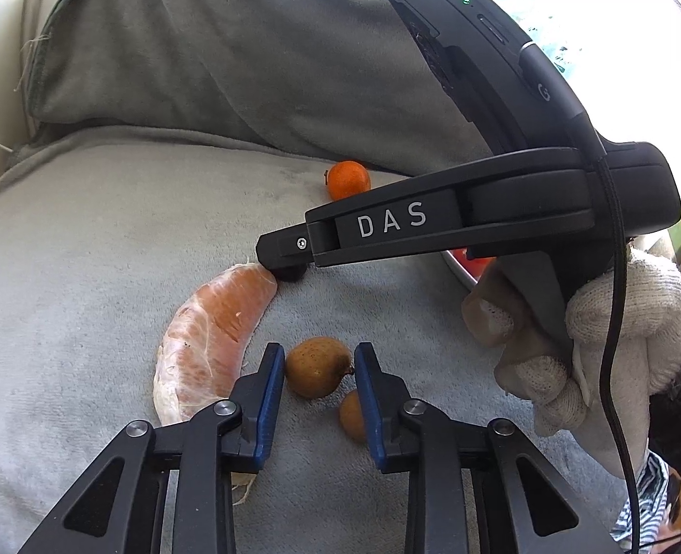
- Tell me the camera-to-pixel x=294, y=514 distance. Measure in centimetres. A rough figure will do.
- 9 cm
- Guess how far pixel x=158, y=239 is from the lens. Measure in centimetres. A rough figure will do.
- 15 cm
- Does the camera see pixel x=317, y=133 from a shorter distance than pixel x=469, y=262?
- nope
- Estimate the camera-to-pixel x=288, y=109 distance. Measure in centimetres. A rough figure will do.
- 24 cm
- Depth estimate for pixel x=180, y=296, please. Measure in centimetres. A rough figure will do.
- 14 cm
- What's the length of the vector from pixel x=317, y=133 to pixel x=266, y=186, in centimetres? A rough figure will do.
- 9 cm
